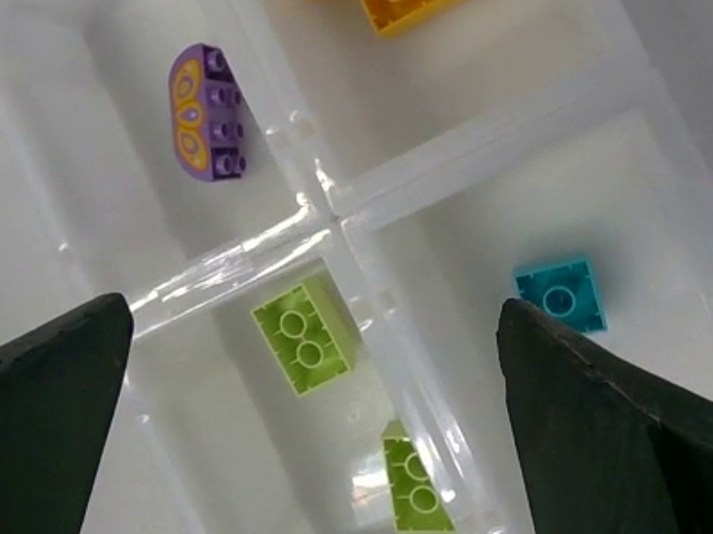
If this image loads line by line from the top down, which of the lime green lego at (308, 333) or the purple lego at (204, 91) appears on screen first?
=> The purple lego.
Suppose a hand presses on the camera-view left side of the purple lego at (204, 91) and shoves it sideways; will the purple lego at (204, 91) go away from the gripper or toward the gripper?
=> Toward the gripper.
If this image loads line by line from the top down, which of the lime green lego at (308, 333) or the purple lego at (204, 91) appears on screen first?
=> The purple lego.
